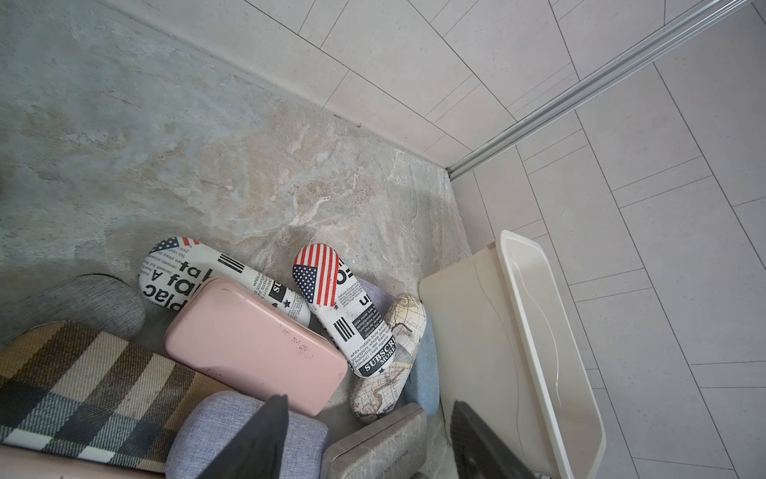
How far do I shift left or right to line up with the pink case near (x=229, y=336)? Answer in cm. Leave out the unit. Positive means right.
-12

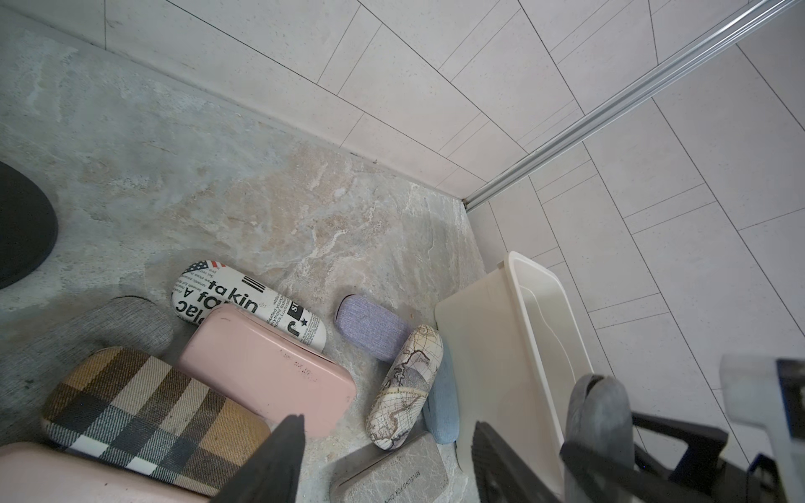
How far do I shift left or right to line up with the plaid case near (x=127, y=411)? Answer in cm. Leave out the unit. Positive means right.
-17

